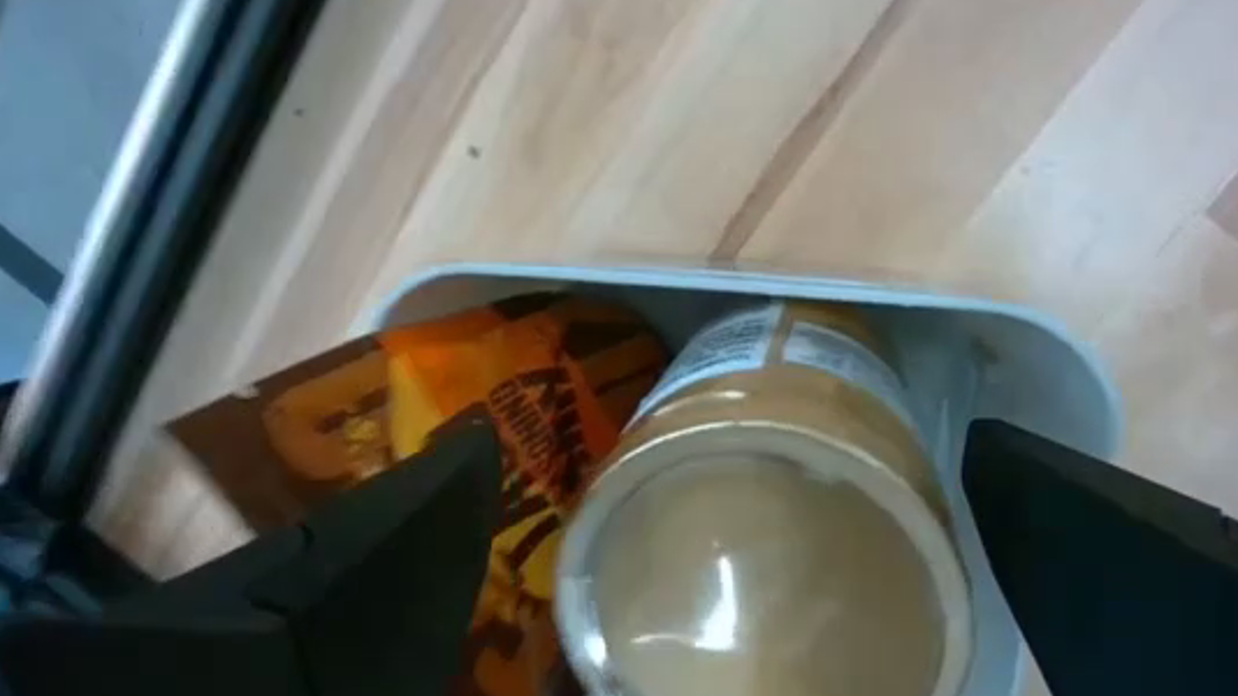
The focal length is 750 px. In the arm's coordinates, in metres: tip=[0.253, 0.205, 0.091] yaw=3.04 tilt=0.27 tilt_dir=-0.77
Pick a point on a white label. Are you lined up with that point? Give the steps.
White label: pixel (810, 349)
Where the gripper would land: (734, 450)
Error right in the image: about 0.010 m
Error up in the image: about 0.011 m
Image right, in the arm's axes = (cos(yaw), sin(yaw)) = (cos(3.04), sin(3.04)) = (-0.995, 0.101)
Image up, in the arm's axes = (-sin(yaw), cos(yaw)) = (-0.101, -0.995)
Move = error right * image right + error up * image up = 0.010 * (-0.995, 0.101) + 0.011 * (-0.101, -0.995) = (-0.011, -0.010) m
Goal = tip + move = (0.253, 0.205) + (-0.011, -0.010) = (0.242, 0.195) m
Length of the move = sqrt((-0.011)^2 + (-0.010)^2) = 0.015 m
Lined up (within 0.02 m)? 0.015 < 0.02, so yes
